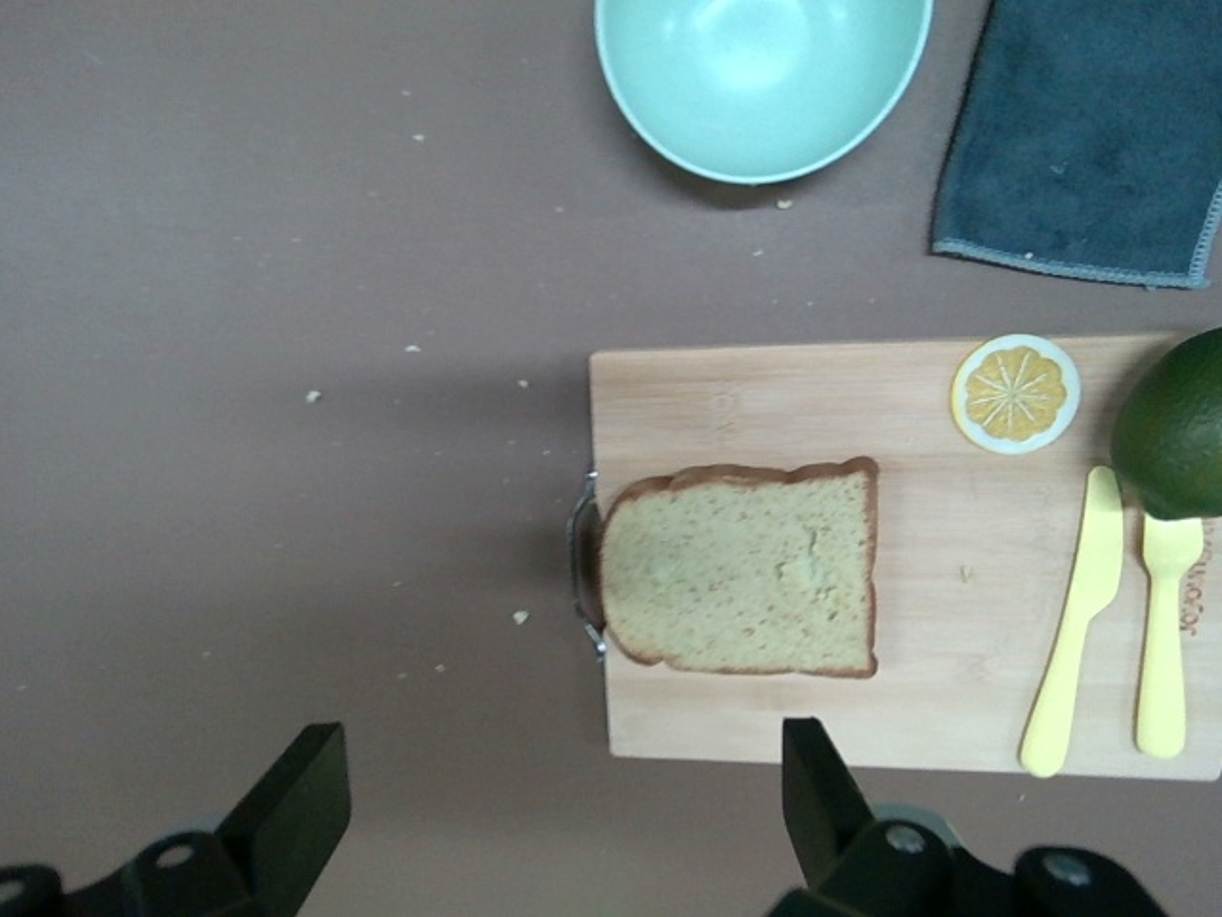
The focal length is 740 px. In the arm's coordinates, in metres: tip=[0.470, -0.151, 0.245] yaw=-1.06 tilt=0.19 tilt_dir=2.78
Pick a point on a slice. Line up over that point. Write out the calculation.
Slice: pixel (736, 568)
Where the gripper would land: (655, 468)
Error right in the image ≈ 0.043 m
Error up in the image ≈ -0.048 m
Image right, in the arm's axes = (cos(yaw), sin(yaw)) = (cos(-1.06), sin(-1.06)) = (0.489, -0.872)
Image up, in the arm's axes = (-sin(yaw), cos(yaw)) = (0.872, 0.489)
Move = error right * image right + error up * image up = 0.043 * (0.489, -0.872) + (-0.048) * (0.872, 0.489) = (-0.021, -0.061) m
Target = tip + move = (0.470, -0.151) + (-0.021, -0.061) = (0.449, -0.212) m
Length of the move = sqrt((-0.021)^2 + (-0.061)^2) = 0.065 m
Lined up already (within 0.02 m)? 0.065 >= 0.02, so no
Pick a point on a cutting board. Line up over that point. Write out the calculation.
Cutting board: pixel (978, 526)
Where the gripper would land: (655, 468)
Error right in the image ≈ 0.166 m
Error up in the image ≈ -0.028 m
Image right, in the arm's axes = (cos(yaw), sin(yaw)) = (cos(-1.06), sin(-1.06)) = (0.489, -0.872)
Image up, in the arm's axes = (-sin(yaw), cos(yaw)) = (0.872, 0.489)
Move = error right * image right + error up * image up = 0.166 * (0.489, -0.872) + (-0.028) * (0.872, 0.489) = (0.057, -0.158) m
Target = tip + move = (0.470, -0.151) + (0.057, -0.158) = (0.527, -0.309) m
Length of the move = sqrt(0.057^2 + (-0.158)^2) = 0.168 m
Lined up already (within 0.02 m)? 0.168 >= 0.02, so no
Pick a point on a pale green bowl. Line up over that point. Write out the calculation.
Pale green bowl: pixel (749, 90)
Where the gripper would land: (655, 468)
Error right in the image ≈ 0.044 m
Error up in the image ≈ 0.183 m
Image right, in the arm's axes = (cos(yaw), sin(yaw)) = (cos(-1.06), sin(-1.06)) = (0.489, -0.872)
Image up, in the arm's axes = (-sin(yaw), cos(yaw)) = (0.872, 0.489)
Move = error right * image right + error up * image up = 0.044 * (0.489, -0.872) + 0.183 * (0.872, 0.489) = (0.181, 0.051) m
Target = tip + move = (0.470, -0.151) + (0.181, 0.051) = (0.651, -0.100) m
Length of the move = sqrt(0.181^2 + 0.051^2) = 0.188 m
Lined up already (within 0.02 m)? 0.188 >= 0.02, so no
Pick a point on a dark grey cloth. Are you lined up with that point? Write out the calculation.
Dark grey cloth: pixel (1083, 161)
Where the gripper would land: (655, 468)
Error right in the image ≈ 0.196 m
Error up in the image ≈ 0.148 m
Image right, in the arm's axes = (cos(yaw), sin(yaw)) = (cos(-1.06), sin(-1.06)) = (0.489, -0.872)
Image up, in the arm's axes = (-sin(yaw), cos(yaw)) = (0.872, 0.489)
Move = error right * image right + error up * image up = 0.196 * (0.489, -0.872) + 0.148 * (0.872, 0.489) = (0.225, -0.099) m
Target = tip + move = (0.470, -0.151) + (0.225, -0.099) = (0.695, -0.250) m
Length of the move = sqrt(0.225^2 + (-0.099)^2) = 0.246 m
Lined up (within 0.02 m)? 0.246 >= 0.02, so no
